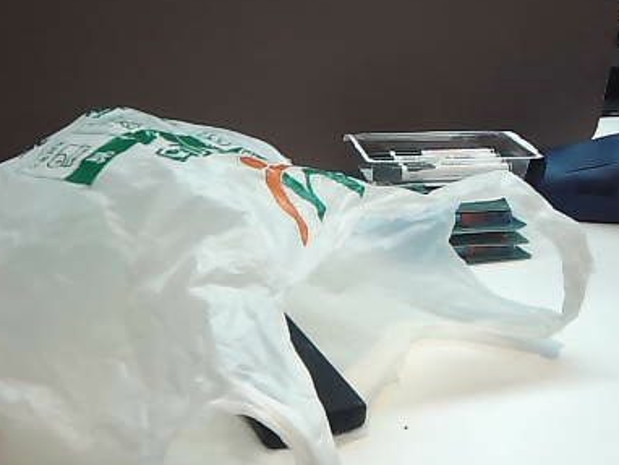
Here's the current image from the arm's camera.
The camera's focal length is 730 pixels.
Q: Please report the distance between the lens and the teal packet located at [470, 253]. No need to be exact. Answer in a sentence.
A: Judging by eye, the teal packet located at [470, 253] is 685 mm from the camera.
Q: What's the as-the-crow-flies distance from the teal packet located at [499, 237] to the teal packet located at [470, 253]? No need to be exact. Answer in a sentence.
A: The actual distance between the teal packet located at [499, 237] and the teal packet located at [470, 253] is close to 33 mm.
